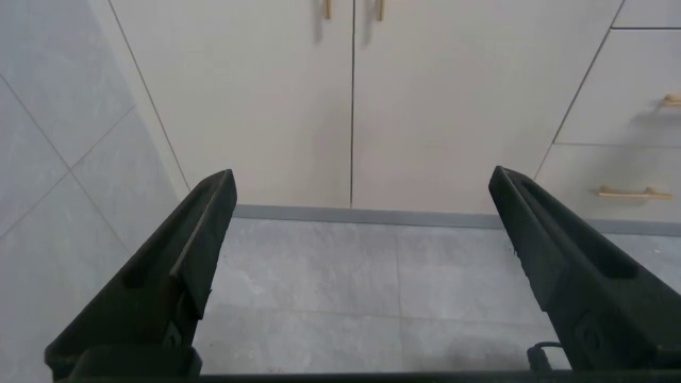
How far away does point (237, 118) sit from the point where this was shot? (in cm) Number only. 70.8
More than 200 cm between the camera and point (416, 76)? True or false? False
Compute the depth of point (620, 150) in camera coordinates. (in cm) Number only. 72.2
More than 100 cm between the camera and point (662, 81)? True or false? False
